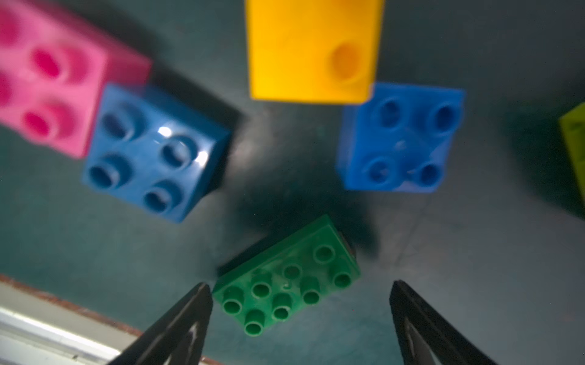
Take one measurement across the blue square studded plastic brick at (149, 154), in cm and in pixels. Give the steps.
True size ~ 3.6 cm
Opposite edges: (130, 202), (173, 97)
Apparent size = sqrt((173 - 130)**2 + (202 - 97)**2) = 113 px
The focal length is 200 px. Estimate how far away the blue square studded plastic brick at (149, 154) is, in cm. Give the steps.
Depth = focal length * true size / apparent size = 200 * 3.6 / 113 = 6.4 cm
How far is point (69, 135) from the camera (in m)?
0.06
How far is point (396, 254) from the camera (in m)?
0.11
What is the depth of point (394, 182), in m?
0.07
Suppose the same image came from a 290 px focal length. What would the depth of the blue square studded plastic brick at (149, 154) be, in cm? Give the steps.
Depth = focal length * true size / apparent size = 290 * 3.6 / 113 = 9.2 cm
